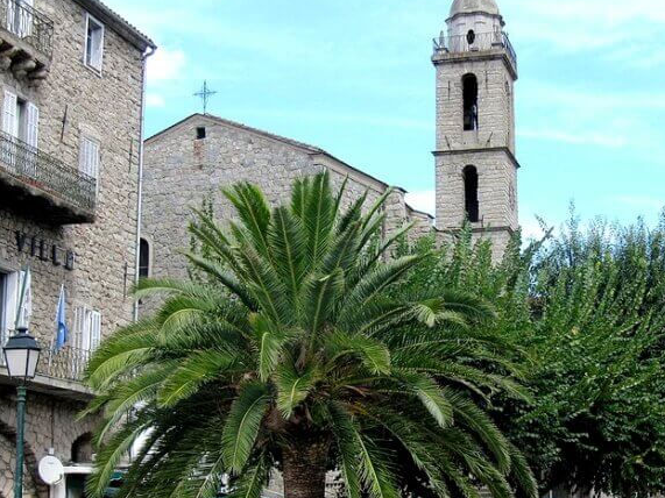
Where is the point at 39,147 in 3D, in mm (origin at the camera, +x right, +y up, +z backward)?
(-6587, 2286, -29198)

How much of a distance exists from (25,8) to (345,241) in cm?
1206

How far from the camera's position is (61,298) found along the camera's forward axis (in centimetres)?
2858

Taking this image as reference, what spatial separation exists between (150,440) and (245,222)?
3.91 meters

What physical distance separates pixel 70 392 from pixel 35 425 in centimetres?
99

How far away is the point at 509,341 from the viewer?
73.5 ft

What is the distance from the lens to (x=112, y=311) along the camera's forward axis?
31.6m

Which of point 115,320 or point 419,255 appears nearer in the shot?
point 419,255

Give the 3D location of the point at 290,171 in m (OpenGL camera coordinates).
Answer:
(-1.43, 2.65, -43.83)

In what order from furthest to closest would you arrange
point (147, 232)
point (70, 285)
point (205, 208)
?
point (147, 232), point (205, 208), point (70, 285)

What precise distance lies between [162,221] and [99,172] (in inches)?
537

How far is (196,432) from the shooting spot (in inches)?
783

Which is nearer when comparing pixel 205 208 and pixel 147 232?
pixel 205 208

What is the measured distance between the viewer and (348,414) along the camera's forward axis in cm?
1918

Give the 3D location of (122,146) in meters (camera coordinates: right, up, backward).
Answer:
(-5.30, 2.61, -32.77)

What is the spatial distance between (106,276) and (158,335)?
13.4 m

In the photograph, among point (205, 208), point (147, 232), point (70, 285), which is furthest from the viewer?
point (147, 232)

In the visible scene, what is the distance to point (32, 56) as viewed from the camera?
2842 cm

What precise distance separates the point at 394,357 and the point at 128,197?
14.7m

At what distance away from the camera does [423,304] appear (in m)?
18.8

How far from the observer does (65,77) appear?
30460 mm

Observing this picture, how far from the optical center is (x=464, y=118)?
199 feet
